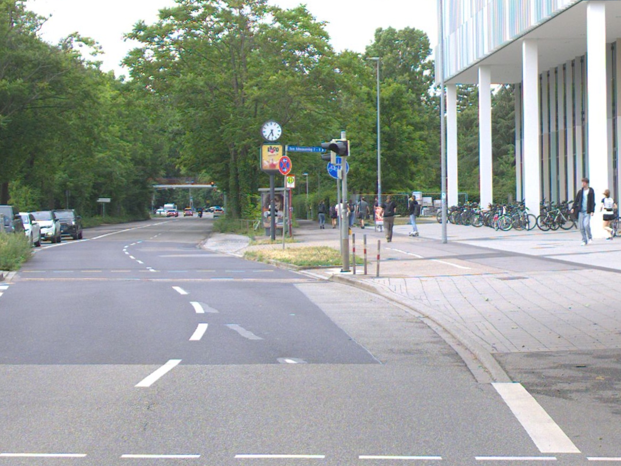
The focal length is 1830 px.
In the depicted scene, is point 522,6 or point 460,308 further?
point 522,6

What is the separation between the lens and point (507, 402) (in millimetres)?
14236

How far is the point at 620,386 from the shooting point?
1564 centimetres

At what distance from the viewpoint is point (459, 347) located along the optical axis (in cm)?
1981

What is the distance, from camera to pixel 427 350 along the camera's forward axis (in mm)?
19425

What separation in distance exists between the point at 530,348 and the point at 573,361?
170cm

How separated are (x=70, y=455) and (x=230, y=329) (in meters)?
11.7

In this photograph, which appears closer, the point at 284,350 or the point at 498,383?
the point at 498,383

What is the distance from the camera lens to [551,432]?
1239 centimetres

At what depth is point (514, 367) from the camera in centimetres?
1711

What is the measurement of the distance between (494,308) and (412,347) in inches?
259

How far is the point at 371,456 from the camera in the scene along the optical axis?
11180 mm

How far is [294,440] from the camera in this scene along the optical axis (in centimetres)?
1196

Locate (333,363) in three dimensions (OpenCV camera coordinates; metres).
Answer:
(0.22, 1.26, 17.70)

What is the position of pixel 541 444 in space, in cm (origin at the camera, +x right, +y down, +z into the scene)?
(149, 136, 1178)

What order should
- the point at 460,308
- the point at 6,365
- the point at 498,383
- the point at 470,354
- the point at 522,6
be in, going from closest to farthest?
the point at 498,383, the point at 6,365, the point at 470,354, the point at 460,308, the point at 522,6

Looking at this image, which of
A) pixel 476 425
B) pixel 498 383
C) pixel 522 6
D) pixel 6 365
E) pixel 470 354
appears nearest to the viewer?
pixel 476 425

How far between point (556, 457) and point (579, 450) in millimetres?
334

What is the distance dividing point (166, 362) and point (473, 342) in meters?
4.36

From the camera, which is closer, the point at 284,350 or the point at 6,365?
the point at 6,365

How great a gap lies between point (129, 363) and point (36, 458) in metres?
6.84

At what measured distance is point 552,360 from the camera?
57.7 ft

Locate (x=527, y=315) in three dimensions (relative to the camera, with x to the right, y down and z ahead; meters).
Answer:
(2.89, 1.09, 24.24)
